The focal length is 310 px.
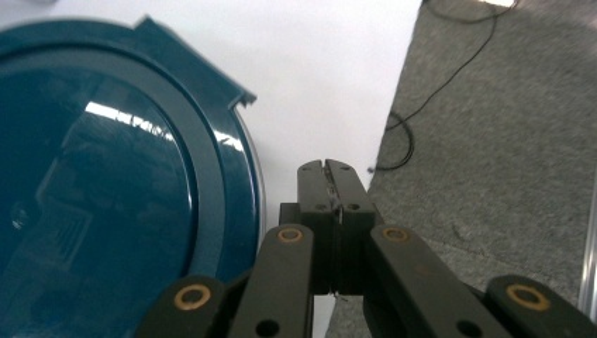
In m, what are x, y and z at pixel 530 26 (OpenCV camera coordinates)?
(0.736, -0.452, 0.963)

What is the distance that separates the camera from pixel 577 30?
95.2 cm

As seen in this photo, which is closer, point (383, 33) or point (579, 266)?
point (383, 33)

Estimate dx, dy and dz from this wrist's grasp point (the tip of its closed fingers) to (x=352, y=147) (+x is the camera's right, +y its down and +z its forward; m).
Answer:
(0.022, -0.019, 0.060)

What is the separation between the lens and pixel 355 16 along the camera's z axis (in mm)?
189

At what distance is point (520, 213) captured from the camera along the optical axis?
0.84m

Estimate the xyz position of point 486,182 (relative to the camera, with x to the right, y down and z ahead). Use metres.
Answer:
(0.534, 0.039, 0.862)

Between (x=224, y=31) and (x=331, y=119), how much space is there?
8.8 centimetres

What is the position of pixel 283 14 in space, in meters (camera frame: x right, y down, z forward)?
(-0.009, -0.096, 0.191)

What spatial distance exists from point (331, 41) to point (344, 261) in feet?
0.49

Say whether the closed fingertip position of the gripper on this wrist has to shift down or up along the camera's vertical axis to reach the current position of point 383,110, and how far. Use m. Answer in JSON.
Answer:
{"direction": "up", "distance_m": 0.040}

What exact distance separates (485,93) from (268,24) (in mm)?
945

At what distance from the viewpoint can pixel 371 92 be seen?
179 mm

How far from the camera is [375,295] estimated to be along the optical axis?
71 mm

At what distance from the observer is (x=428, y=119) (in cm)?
90.9

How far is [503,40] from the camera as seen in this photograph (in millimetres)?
956

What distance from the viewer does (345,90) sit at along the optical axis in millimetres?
180

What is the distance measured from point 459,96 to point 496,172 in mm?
248

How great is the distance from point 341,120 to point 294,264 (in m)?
0.13

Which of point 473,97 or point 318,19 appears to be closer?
point 318,19

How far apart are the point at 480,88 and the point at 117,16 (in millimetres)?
1003

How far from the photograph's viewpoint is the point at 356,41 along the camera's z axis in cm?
18.6

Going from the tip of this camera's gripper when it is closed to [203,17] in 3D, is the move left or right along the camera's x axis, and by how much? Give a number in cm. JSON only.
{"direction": "left", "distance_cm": 6.9}

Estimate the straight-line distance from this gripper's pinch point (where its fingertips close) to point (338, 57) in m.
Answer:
0.10

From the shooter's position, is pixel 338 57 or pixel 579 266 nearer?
pixel 338 57
